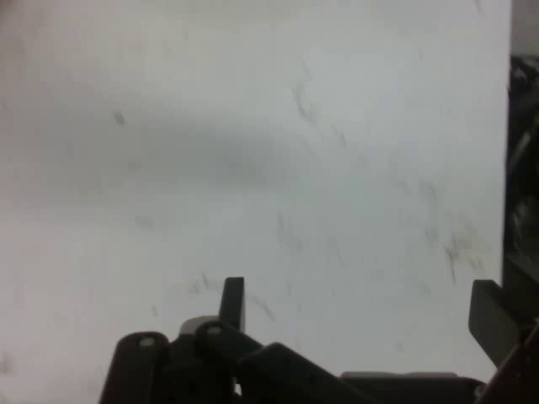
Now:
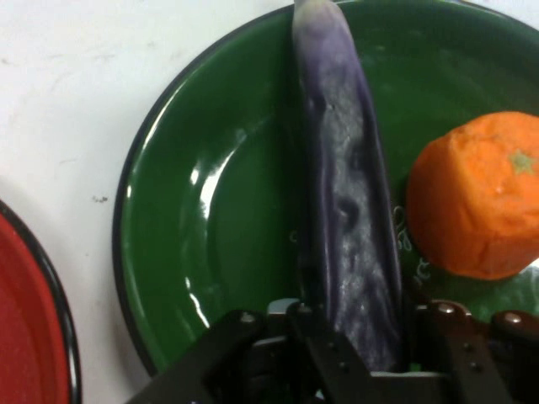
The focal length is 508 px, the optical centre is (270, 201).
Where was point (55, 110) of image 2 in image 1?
out of view
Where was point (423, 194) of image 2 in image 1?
out of view
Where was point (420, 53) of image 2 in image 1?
out of view
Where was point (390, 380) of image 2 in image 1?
on the gripper
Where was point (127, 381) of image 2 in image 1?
out of view
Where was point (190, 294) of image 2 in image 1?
out of view
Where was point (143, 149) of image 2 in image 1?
out of view
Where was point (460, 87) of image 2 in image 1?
out of view
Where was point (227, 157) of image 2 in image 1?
out of view
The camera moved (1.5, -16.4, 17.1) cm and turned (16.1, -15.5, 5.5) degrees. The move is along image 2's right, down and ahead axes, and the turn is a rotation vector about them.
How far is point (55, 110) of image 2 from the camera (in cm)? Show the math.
Same point in image 1: out of view, so can't triangulate
Depth by eye ≈ 26.8 cm
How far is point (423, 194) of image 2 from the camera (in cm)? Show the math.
Same point in image 1: out of view, so can't triangulate
Depth by eye ≈ 21.4 cm
